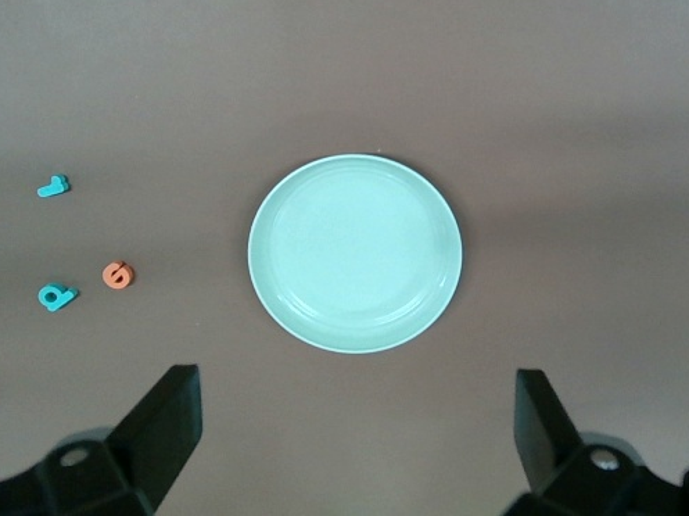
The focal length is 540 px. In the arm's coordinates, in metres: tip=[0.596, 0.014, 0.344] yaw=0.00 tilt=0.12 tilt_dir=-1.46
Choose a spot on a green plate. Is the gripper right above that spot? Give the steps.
Green plate: at (355, 254)
Spot straight below the gripper: (377, 166)
Error right in the image ≈ -0.022 m
Error up in the image ≈ -0.087 m
Image right, in the arm's axes = (cos(yaw), sin(yaw)) = (cos(0.00), sin(0.00)) = (1.000, 0.000)
Image up, in the arm's axes = (-sin(yaw), cos(yaw)) = (0.000, 1.000)
Move = error right × image right + error up × image up = -0.022 × (1.000, 0.000) + (-0.087) × (0.000, 1.000) = (-0.022, -0.087) m
New position = tip + move = (0.596, 0.014) + (-0.022, -0.087) = (0.574, -0.073) m
Distance to move = √((-0.022)² + (-0.087)²) = 0.090 m
Lined up (within 0.02 m)? 0.090 ≥ 0.02, so no
